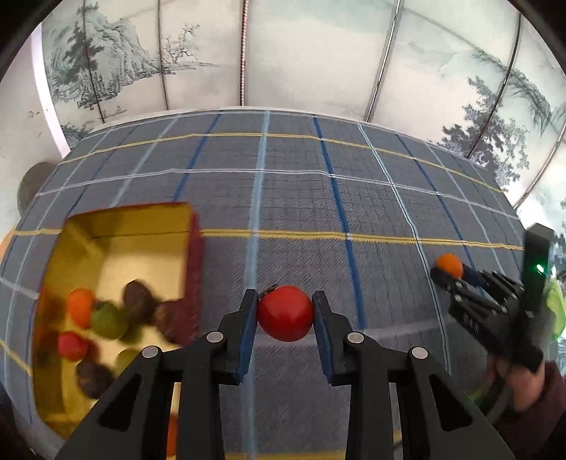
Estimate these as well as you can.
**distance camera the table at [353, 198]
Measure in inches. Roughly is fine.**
11 inches.

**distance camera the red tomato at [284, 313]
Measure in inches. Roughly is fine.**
4 inches.

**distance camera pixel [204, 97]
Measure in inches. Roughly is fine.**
29 inches.

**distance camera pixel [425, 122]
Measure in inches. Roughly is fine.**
25 inches.

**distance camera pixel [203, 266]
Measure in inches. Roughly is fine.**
8 inches.

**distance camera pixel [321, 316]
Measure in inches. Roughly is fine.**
4 inches.

